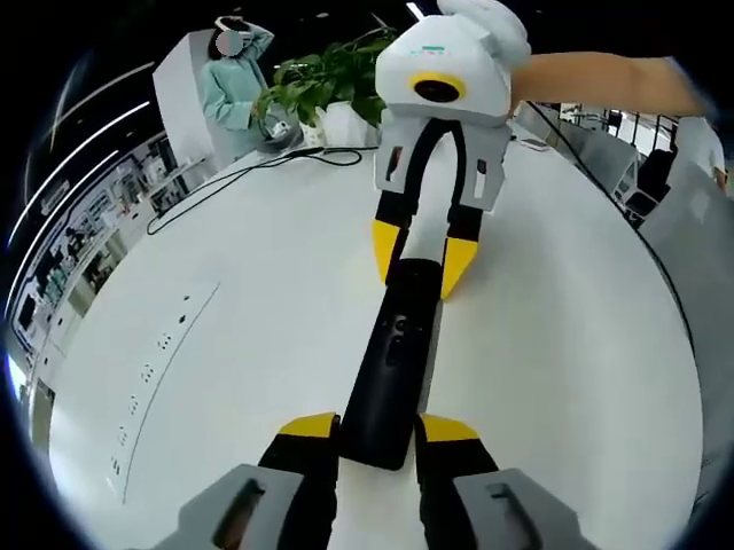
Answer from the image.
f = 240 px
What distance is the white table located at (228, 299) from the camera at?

20.7 cm

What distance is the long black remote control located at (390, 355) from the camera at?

12.7 cm

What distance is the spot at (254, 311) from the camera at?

19.4 cm

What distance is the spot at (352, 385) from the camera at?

14.4 cm

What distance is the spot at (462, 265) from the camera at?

16.2 cm

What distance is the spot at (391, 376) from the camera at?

12.0 cm

